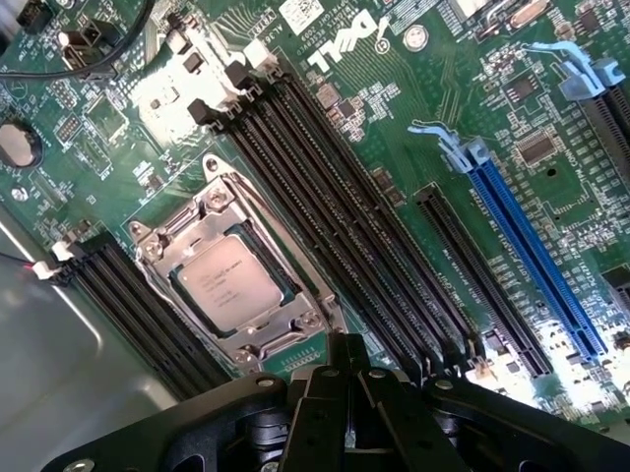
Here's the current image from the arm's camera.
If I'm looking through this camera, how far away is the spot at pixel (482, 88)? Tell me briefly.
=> I'd estimate 0.133 m.
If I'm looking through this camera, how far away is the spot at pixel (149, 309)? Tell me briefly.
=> I'd estimate 0.206 m.
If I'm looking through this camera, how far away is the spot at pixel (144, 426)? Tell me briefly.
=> I'd estimate 0.082 m.
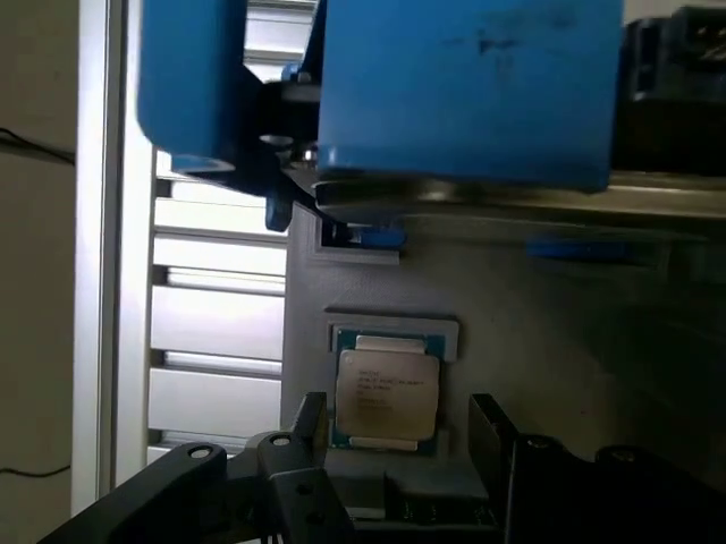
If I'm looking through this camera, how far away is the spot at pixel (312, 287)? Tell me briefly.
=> I'd estimate 0.192 m.
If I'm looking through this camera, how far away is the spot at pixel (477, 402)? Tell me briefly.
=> I'd estimate 0.139 m.
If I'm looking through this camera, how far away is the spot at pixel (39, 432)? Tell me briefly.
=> I'd estimate 1.079 m.
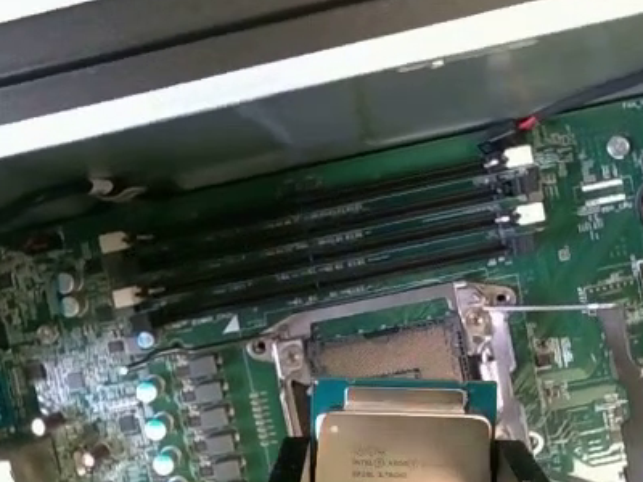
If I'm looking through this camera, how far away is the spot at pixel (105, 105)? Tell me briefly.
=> I'd estimate 0.093 m.
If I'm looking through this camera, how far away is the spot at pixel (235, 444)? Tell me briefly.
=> I'd estimate 0.245 m.
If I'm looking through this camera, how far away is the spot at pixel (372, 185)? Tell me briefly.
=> I'd estimate 0.239 m.
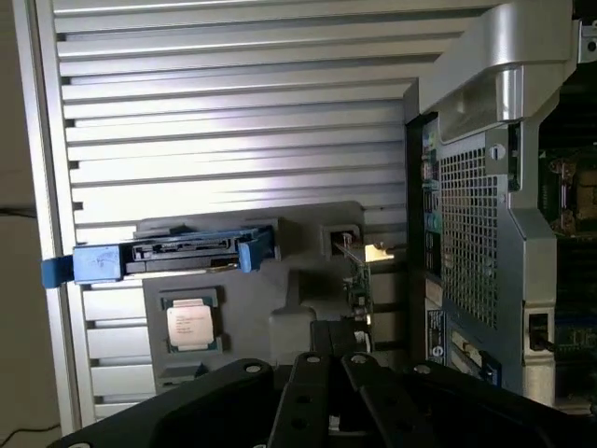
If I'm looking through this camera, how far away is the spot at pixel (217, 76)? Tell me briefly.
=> I'd estimate 0.340 m.
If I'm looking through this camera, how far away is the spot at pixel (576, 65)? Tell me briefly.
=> I'd estimate 0.182 m.
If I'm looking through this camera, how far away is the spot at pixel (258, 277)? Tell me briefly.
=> I'd estimate 0.349 m.
